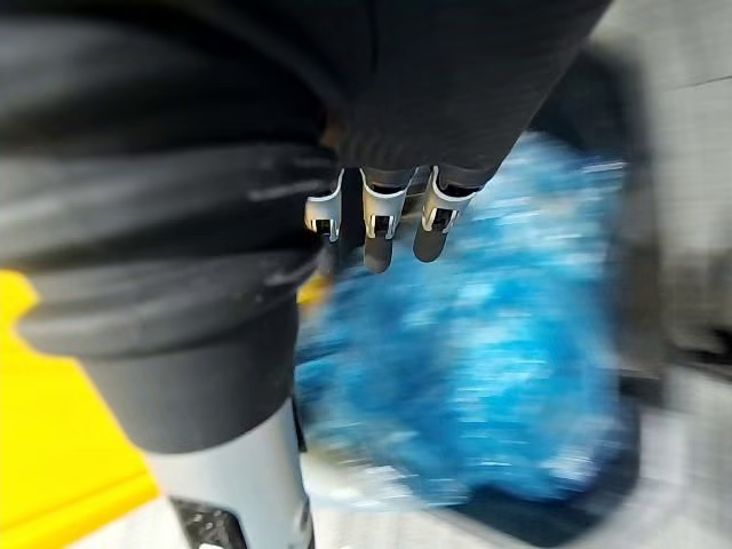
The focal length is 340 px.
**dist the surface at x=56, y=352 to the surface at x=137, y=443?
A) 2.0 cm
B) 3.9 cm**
A) 2.0 cm

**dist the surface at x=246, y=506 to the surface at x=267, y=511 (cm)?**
0.5 cm

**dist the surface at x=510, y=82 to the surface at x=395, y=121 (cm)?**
2.2 cm

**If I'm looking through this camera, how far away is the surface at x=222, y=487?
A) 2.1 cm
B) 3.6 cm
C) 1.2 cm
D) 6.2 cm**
D) 6.2 cm

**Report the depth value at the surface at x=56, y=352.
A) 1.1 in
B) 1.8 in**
B) 1.8 in

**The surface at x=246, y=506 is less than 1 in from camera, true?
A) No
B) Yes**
A) No

